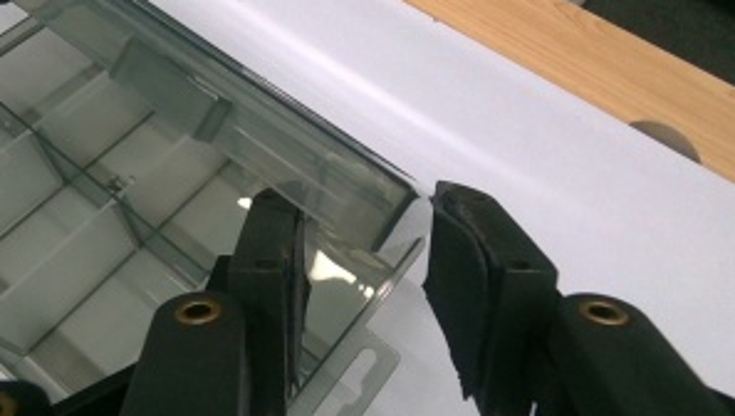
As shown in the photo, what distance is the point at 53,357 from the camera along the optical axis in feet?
0.657

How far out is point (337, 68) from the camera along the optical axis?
0.294 metres

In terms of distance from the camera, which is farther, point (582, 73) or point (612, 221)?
point (582, 73)

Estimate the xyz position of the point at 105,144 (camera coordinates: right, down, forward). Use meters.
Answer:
(-0.124, -0.030, 0.244)

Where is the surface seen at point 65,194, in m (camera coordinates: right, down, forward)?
(-0.137, -0.006, 0.233)

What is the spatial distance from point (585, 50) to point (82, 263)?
1.052ft

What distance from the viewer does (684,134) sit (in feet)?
1.102

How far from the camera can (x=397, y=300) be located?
0.772 feet

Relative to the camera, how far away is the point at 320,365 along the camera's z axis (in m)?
0.176

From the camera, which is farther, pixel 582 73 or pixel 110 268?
pixel 582 73

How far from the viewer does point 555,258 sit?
0.845 ft

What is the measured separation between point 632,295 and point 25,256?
26.9cm

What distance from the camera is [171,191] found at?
224mm

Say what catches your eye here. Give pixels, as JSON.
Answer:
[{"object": "lid", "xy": [174, 78]}]

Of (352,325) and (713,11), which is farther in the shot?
(713,11)

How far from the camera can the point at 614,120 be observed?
304 mm

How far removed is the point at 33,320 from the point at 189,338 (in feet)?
0.545

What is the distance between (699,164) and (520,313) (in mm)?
304
